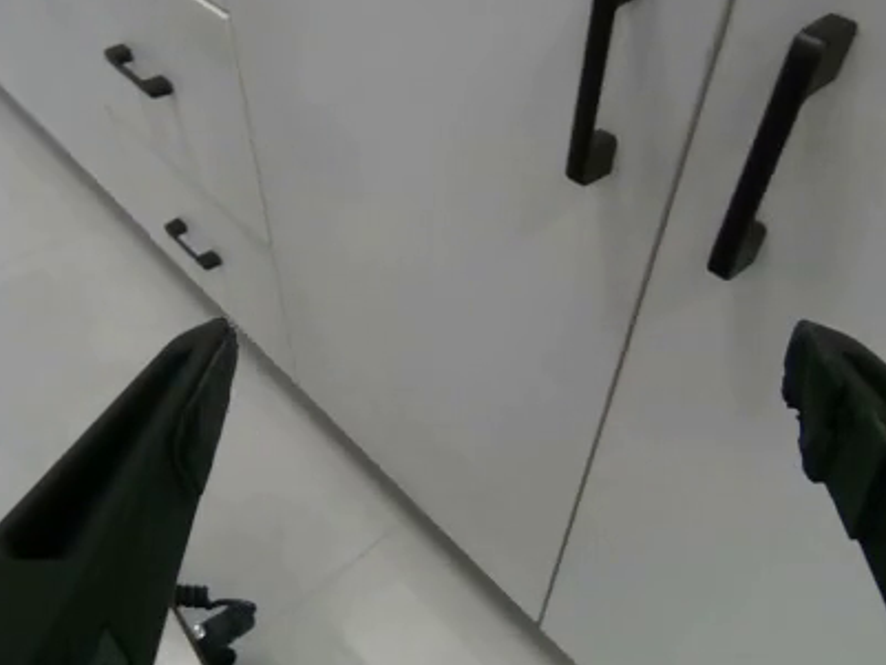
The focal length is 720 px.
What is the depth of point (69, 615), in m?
0.07
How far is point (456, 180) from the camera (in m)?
0.43
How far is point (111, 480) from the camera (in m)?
0.09
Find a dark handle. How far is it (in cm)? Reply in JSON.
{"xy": [818, 47], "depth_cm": 22.3}
